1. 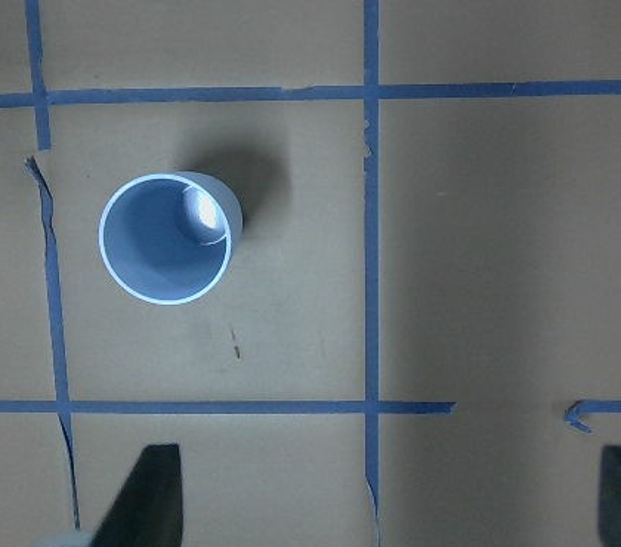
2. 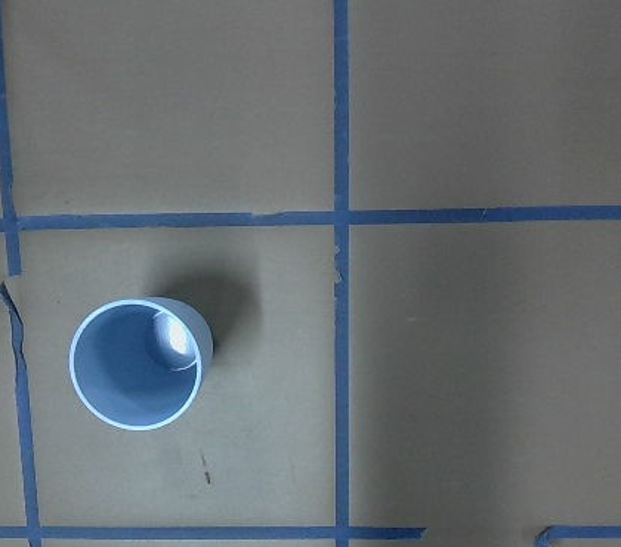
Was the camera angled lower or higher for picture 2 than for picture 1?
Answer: Higher
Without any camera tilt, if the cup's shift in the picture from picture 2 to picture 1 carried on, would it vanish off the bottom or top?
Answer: Top
